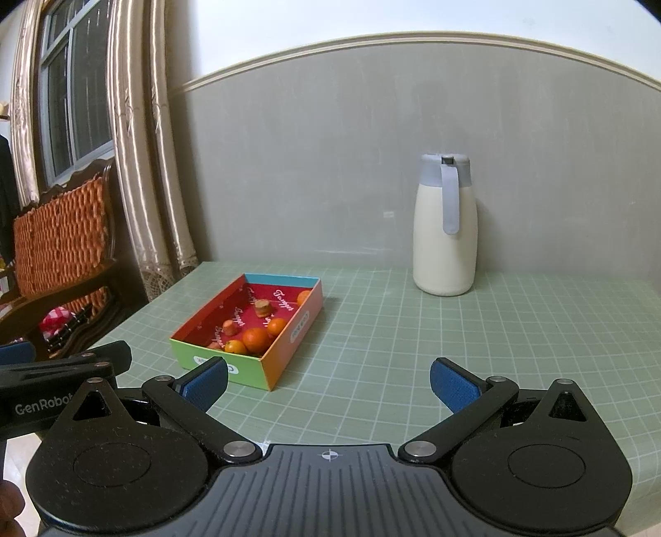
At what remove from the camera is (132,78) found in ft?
1.890

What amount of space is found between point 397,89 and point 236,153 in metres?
0.437

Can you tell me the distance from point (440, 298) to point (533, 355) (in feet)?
0.731

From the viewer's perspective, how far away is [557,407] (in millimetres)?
68

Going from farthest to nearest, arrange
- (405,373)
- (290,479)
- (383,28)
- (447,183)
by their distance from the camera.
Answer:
1. (383,28)
2. (447,183)
3. (405,373)
4. (290,479)

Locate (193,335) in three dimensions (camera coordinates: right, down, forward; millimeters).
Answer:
(-219, 82, 463)

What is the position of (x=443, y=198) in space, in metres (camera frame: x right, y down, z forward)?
(0.182, -0.138, 0.455)

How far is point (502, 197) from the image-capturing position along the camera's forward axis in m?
0.581

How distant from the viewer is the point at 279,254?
82.7cm

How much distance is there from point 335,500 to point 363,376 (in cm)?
37.3

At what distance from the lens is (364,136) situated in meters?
0.630

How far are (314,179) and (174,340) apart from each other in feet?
1.601

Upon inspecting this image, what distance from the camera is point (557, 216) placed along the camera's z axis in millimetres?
547

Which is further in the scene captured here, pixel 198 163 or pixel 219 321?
pixel 198 163

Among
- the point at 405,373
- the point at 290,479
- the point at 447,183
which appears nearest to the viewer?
the point at 290,479

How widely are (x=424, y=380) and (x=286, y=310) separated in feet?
0.962

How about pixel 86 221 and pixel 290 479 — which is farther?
pixel 86 221

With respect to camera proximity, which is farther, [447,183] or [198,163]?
[198,163]

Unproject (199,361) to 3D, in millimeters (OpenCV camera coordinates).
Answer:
(-185, 110, 406)

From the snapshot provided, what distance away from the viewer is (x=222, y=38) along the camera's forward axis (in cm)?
61.7

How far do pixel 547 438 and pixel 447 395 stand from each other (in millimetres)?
61

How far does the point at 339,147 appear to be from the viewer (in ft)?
2.153

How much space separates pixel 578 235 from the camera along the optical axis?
1.781ft
